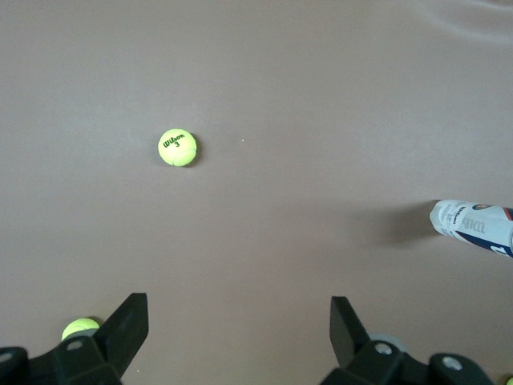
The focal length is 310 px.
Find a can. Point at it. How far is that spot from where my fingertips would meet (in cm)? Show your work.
Where the fingertips would meet: at (239, 313), depth ≈ 16.4 cm
Can: at (482, 224), depth ≈ 48.3 cm
Ahead = object depth − fingertip depth = 48.3 − 16.4 = 31.9 cm
Right of the fingertips ≈ 36.0 cm
Down from the fingertips ≈ -1.7 cm
Distance = √(ahead² + right² + down²) = √(31.9² + 36.0² + (-1.7)²) = 48.1 cm
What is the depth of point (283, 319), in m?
0.65
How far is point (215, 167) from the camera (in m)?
0.62
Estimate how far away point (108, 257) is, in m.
0.63
